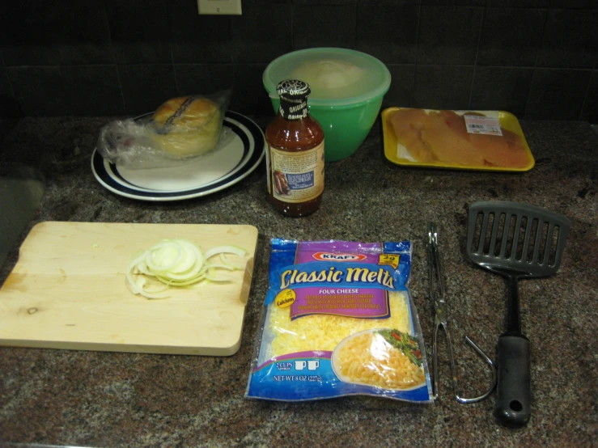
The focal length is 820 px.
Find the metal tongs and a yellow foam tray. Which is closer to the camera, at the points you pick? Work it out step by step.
Metal tongs: at (443, 321), depth ≈ 96.0 cm
Yellow foam tray: at (409, 162), depth ≈ 119.6 cm
Compare the depths: 96.0 < 119.6
Closer to the camera: metal tongs
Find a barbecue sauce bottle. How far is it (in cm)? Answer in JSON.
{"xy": [294, 154], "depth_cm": 103.4}
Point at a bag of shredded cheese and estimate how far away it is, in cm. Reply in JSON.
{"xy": [339, 324], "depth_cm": 95.1}
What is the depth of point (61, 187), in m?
1.196
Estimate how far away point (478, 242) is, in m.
1.062
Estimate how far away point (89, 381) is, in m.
0.930
